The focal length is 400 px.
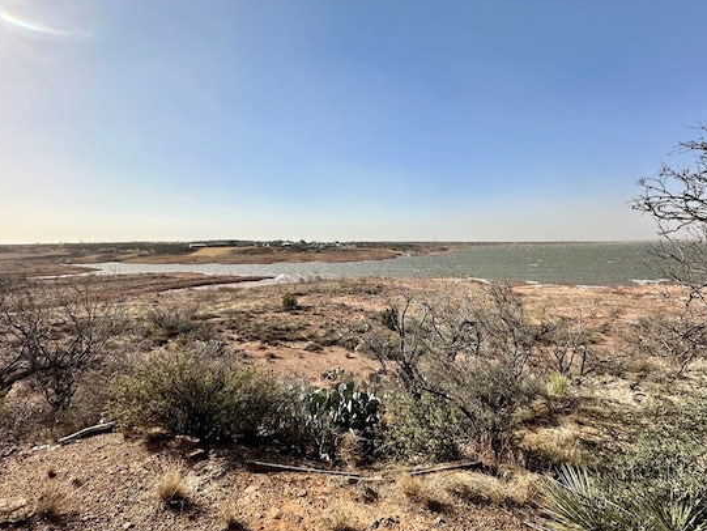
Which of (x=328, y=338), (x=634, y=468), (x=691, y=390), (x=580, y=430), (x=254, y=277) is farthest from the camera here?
(x=254, y=277)

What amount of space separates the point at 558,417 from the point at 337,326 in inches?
653

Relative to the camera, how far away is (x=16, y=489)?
4.86m

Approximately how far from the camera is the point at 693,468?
12.8 feet

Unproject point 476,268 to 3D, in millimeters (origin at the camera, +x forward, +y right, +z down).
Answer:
(63253, 19270, 628)

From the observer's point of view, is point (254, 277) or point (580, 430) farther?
point (254, 277)

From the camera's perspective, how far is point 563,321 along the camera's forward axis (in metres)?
17.5

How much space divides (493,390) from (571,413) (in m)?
2.51

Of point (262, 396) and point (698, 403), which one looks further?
point (262, 396)

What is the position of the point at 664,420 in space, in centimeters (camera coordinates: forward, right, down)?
(512, 393, 197)

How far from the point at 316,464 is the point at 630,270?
225 feet

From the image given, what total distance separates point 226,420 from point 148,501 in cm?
169

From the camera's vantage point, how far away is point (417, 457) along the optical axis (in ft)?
19.4

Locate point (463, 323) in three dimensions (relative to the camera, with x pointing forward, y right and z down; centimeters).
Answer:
(998, 272, 147)

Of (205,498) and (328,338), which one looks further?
(328,338)

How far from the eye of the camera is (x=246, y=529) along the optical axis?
13.9 ft

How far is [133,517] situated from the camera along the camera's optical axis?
4346 mm

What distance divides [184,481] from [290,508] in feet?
4.85

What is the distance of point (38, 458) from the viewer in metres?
5.77

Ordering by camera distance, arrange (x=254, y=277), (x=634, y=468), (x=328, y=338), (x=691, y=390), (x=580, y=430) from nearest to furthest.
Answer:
(x=634, y=468), (x=691, y=390), (x=580, y=430), (x=328, y=338), (x=254, y=277)

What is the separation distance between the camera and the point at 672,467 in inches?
159

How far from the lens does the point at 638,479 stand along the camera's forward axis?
4120 millimetres

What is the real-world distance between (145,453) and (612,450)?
21.6ft
